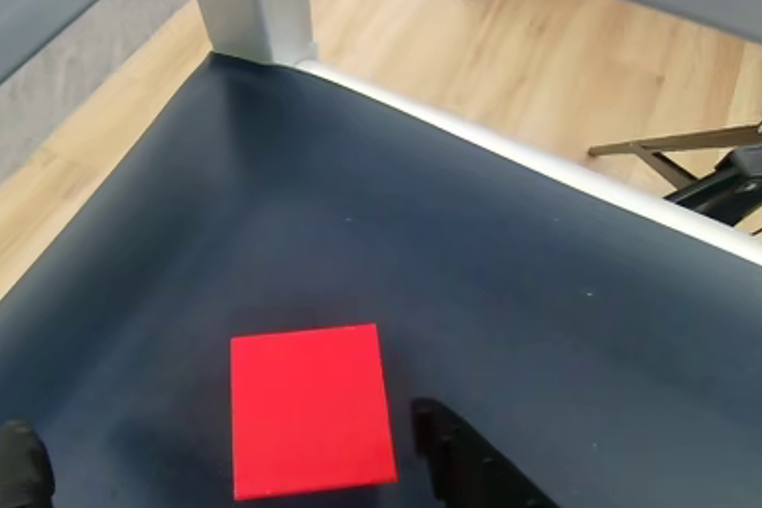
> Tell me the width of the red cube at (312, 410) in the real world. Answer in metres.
0.030 metres
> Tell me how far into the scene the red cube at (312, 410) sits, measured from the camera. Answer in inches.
3.6 inches
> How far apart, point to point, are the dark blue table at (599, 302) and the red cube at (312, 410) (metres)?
0.084 metres
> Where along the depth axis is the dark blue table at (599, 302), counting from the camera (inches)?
5.0 inches
